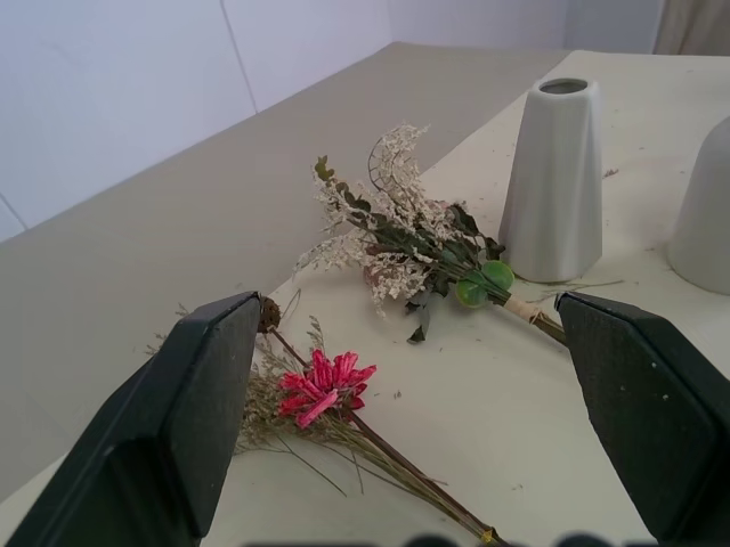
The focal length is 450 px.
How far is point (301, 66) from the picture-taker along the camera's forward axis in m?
0.807

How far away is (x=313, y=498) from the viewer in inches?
10.20

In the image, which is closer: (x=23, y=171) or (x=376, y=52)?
(x=23, y=171)

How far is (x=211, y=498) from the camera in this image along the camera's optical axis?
7.4 centimetres

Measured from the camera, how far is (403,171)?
1.171 feet

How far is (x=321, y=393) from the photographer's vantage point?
273 mm

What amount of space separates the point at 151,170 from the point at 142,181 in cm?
3.5

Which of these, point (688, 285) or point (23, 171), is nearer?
point (688, 285)

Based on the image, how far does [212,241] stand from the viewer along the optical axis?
0.489 meters

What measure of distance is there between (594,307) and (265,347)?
0.971ft

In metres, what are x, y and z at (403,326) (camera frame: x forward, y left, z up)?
(0.345, -0.030, -0.038)

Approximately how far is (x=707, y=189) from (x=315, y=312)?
0.293 meters

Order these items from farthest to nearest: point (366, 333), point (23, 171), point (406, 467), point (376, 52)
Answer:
point (376, 52)
point (23, 171)
point (366, 333)
point (406, 467)

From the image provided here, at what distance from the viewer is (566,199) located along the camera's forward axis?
1.031 feet

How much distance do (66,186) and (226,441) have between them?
0.647 metres

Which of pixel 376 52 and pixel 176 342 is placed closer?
pixel 176 342

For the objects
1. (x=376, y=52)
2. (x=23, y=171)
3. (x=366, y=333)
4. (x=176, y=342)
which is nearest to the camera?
(x=176, y=342)

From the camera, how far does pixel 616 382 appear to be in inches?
3.18

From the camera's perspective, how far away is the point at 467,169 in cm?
50.9

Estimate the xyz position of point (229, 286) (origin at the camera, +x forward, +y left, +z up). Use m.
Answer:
(0.422, 0.126, -0.009)

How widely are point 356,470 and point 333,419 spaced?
3.4 centimetres

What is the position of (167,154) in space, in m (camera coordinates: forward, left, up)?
(0.679, 0.301, 0.187)

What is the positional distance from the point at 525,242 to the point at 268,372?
8.47 inches
